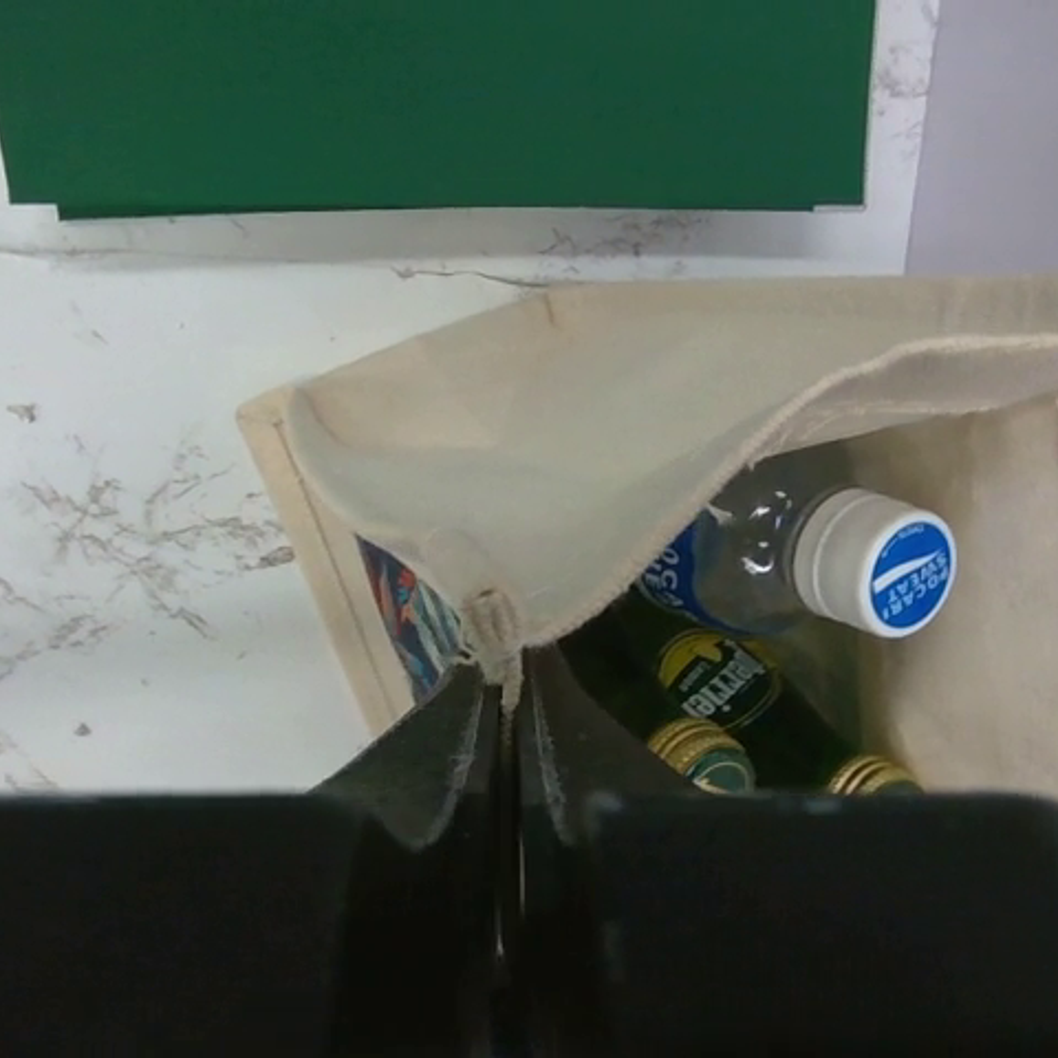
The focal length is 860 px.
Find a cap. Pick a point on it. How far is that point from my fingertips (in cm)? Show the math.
Where the fingertips would meet: pixel (509, 651), depth ≈ 14.9 cm
Cap: pixel (873, 556), depth ≈ 18.5 cm
Forward = object depth - fingertip depth = 18.5 - 14.9 = 3.6 cm
Right of the fingertips ≈ 7.8 cm
Down from the fingertips ≈ -1.5 cm
Straight-line distance = √(forward² + right² + down²) = √(3.6² + 7.8² + (-1.5)²) = 8.7 cm
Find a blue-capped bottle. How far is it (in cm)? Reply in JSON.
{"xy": [792, 545], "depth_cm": 20.4}
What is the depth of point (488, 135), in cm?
28.9
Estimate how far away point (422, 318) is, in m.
0.343
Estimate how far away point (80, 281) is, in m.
0.290
